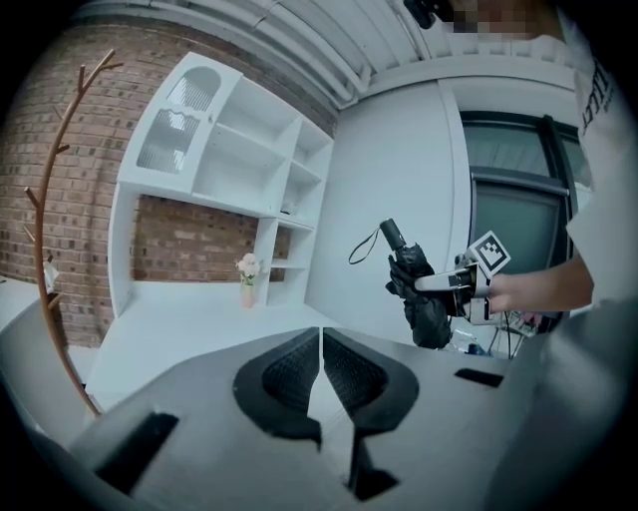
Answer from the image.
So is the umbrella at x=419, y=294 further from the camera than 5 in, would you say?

yes

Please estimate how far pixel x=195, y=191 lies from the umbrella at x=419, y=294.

39.3 in

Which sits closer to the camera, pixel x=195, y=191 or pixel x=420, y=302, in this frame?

pixel x=420, y=302

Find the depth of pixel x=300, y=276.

39.6 in

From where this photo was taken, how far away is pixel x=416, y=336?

10.4 in

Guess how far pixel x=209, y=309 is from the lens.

24.6 in

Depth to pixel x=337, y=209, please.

49.6 in

